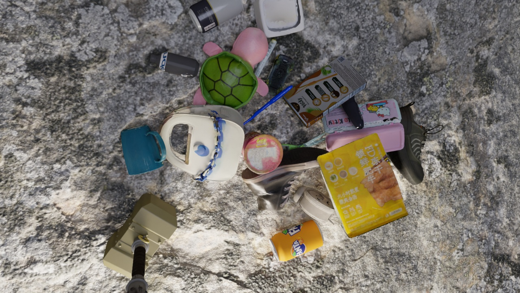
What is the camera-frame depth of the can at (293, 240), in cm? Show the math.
Edges: (272, 251), (320, 231)
Real span parallel to the image plane ≈ 14.6 cm
Span in the image = √((320 - 272)² + (251 - 231)²) = 52 px
Focal length ≈ 370 px
Distance from the camera = focal length × real span / span in the image = 370 × 14.6 / 52 = 103.9 cm
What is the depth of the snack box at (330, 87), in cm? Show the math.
Edges: (294, 111), (355, 69)
Real span parallel to the image plane ≈ 19.1 cm
Span in the image = √((355 - 294)² + (111 - 69)²) = 74 px
Distance from the camera = focal length × real span / span in the image = 370 × 19.1 / 74 = 95.5 cm
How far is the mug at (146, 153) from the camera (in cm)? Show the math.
Edges: (138, 126), (149, 171)
Real span parallel to the image plane ≈ 10.8 cm
Span in the image = √((149 - 138)² + (171 - 126)²) = 46 px
Distance from the camera = focal length × real span / span in the image = 370 × 10.8 / 46 = 86.9 cm
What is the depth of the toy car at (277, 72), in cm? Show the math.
Edges: (286, 55), (269, 94)
Real span parallel to the image plane ≈ 10.6 cm
Span in the image = √((286 - 269)² + (94 - 55)²) = 43 px
Distance from the camera = focal length × real span / span in the image = 370 × 10.6 / 43 = 91.2 cm
